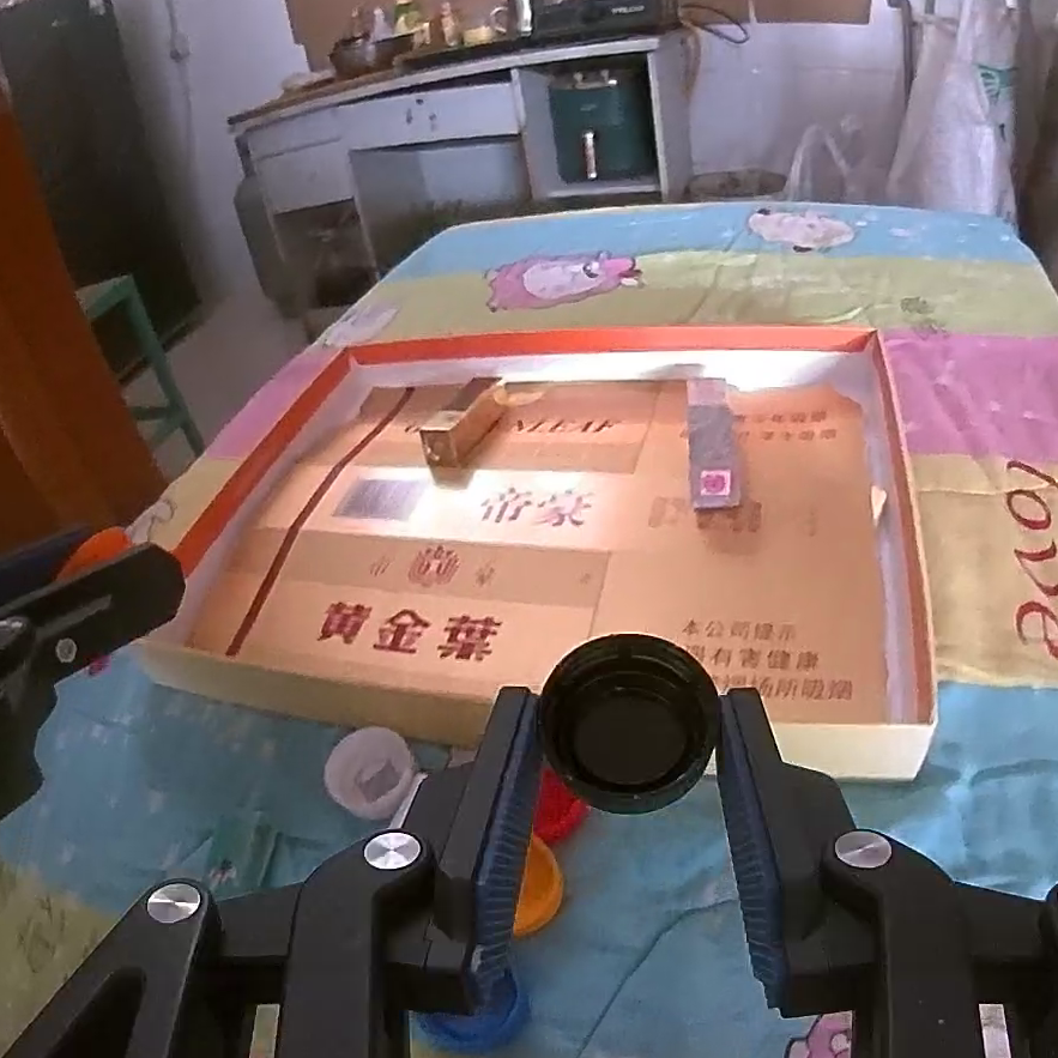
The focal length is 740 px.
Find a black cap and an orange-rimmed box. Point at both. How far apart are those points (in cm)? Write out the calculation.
Black cap: at (632, 715), depth ≈ 12.2 cm
Orange-rimmed box: at (358, 586), depth ≈ 28.8 cm
Gap across the image ≈ 11.3 cm
Depth gap = 28.8 − 12.2 = 16.6 cm
Straight-line distance = √(gap across the image² + depth gap²) = √(11.3² + 16.6²) = 20.1 cm
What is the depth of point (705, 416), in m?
0.32
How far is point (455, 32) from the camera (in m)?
1.80
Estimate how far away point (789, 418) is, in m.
0.34
